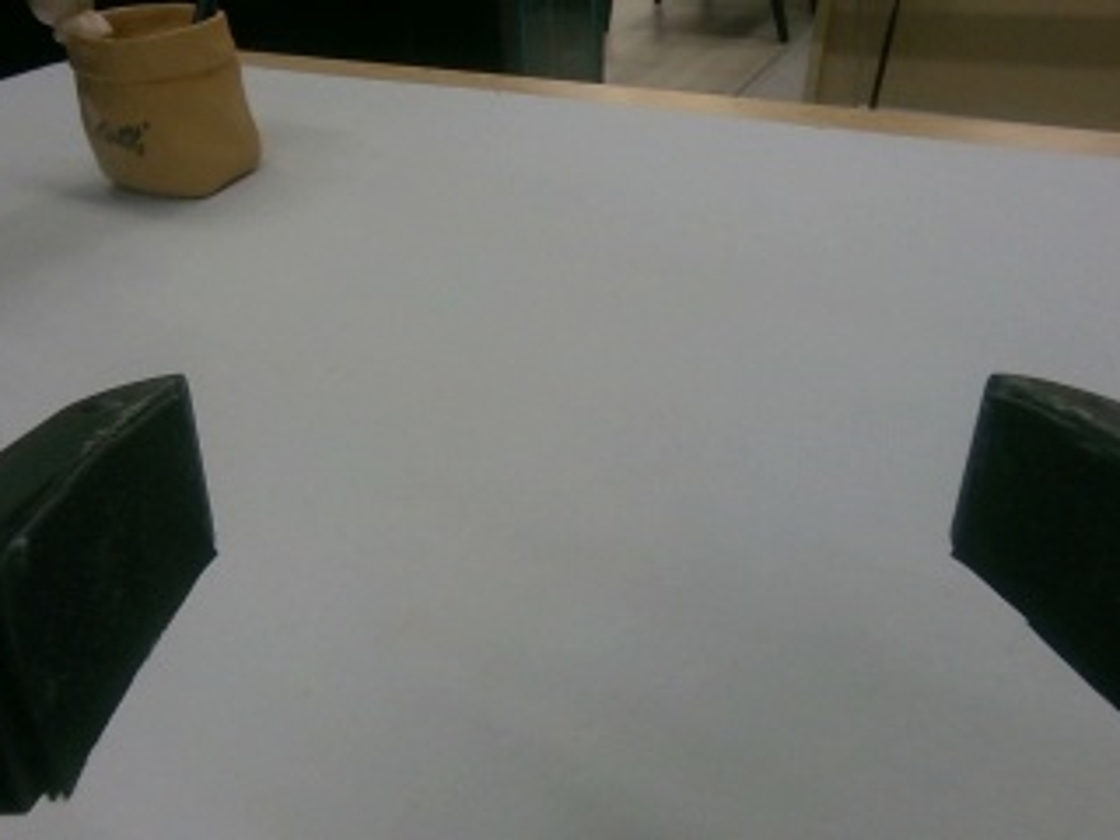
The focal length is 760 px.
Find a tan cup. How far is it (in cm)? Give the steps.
Pixel: (166, 113)
Endpoints: (86, 121), (238, 80)
Span in pixels = √((238 - 86)² + (121 - 80)²) = 157 px
Physical span ≈ 7.7 cm
Distance from the camera = focal length × physical span / span in pixels = 760 × 7.7 / 157 = 37.3 cm
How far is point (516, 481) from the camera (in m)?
0.21
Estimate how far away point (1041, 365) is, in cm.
23.8
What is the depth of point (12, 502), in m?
0.06
